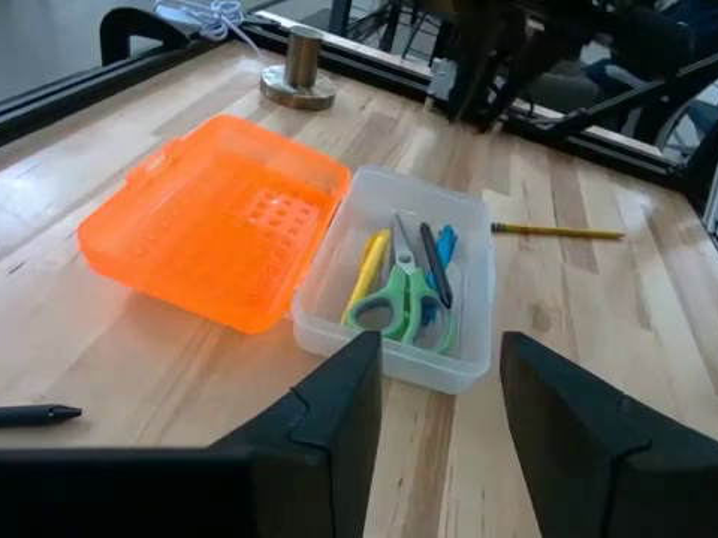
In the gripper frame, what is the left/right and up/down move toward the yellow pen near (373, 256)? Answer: 36 millimeters left; 65 millimeters down
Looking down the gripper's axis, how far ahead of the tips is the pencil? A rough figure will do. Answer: 401 millimeters
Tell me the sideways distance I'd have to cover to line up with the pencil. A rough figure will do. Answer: 106 millimeters right
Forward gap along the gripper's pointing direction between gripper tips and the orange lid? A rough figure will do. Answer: 262 millimeters
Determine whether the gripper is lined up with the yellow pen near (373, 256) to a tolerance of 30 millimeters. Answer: No
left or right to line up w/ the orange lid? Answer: Left
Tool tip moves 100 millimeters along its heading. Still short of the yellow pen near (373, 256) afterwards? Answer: Yes
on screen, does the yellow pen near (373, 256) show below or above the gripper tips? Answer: Above
